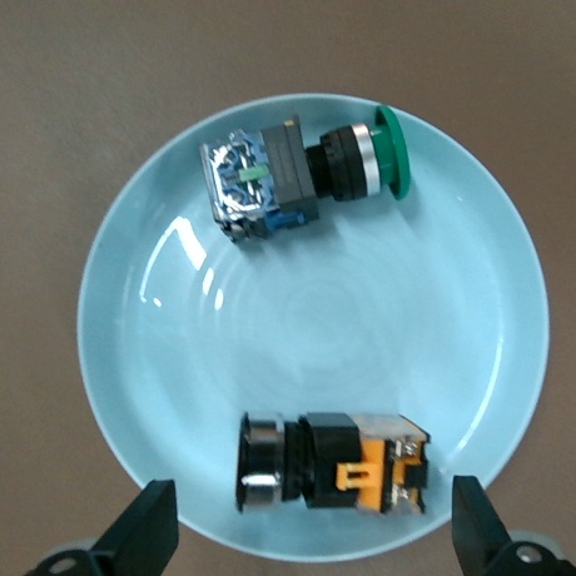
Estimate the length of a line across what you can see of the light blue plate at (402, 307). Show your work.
Physical span ≈ 18.4 cm
Opposite edges: (138, 482), (486, 171)
Span in the image = √((486 - 138)² + (482 - 171)²) = 467 px
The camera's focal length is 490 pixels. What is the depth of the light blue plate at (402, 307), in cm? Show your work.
Depth = focal length · physical span / span in the image = 490 · 18.4 / 467 = 19.3 cm
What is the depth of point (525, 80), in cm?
23.0
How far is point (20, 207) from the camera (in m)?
0.206
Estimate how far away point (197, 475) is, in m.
0.190
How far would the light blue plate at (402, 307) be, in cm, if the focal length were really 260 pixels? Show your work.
Depth = focal length · physical span / span in the image = 260 · 18.4 / 467 = 10.2 cm
